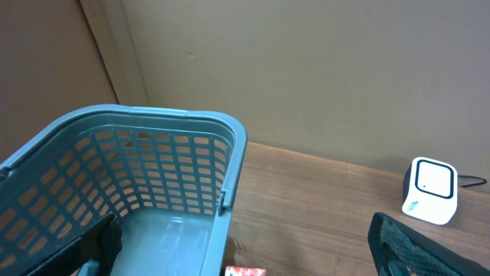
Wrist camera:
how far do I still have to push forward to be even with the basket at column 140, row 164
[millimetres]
Approx. 324 millimetres.

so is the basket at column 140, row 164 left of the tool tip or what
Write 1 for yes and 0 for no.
1

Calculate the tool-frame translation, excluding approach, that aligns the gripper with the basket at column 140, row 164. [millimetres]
197 millimetres to the left; 175 millimetres down.

